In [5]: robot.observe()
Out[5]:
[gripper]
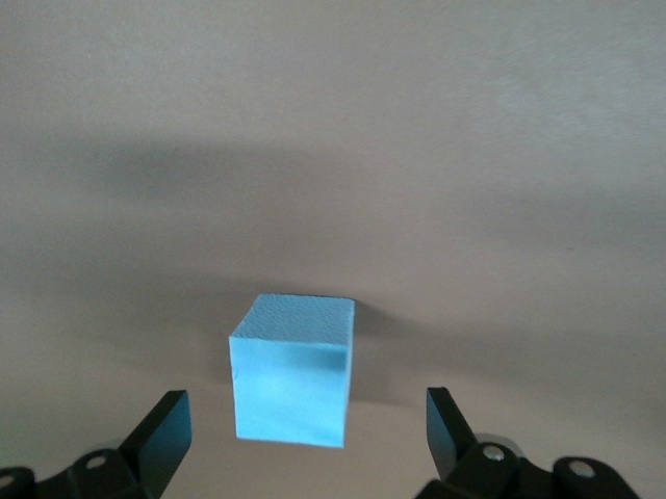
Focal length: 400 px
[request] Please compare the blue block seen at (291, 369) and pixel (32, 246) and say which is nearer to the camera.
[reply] The blue block seen at (291, 369).
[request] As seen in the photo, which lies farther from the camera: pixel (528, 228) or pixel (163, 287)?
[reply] Pixel (163, 287).
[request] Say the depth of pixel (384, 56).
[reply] 20.8 cm.
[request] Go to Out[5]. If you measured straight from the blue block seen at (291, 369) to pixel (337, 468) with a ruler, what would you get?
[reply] 14.2 cm.
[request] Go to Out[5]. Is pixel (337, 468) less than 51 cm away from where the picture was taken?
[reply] Yep.
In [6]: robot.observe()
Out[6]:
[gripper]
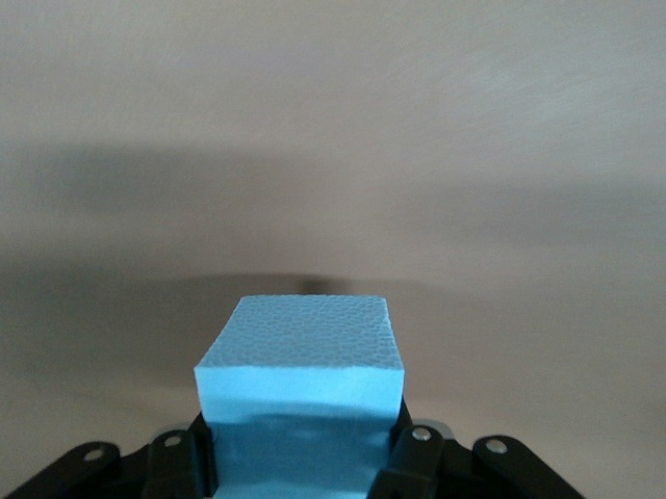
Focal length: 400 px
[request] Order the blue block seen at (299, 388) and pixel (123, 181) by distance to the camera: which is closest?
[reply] The blue block seen at (299, 388).
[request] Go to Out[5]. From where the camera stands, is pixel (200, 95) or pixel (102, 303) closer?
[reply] Pixel (200, 95).
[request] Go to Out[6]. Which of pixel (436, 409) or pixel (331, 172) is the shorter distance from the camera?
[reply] Pixel (331, 172).
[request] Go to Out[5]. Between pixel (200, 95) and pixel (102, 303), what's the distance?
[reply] 15.3 cm.
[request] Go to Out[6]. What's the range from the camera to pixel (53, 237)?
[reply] 20.0 cm.
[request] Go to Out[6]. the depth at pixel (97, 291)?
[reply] 20.9 cm.
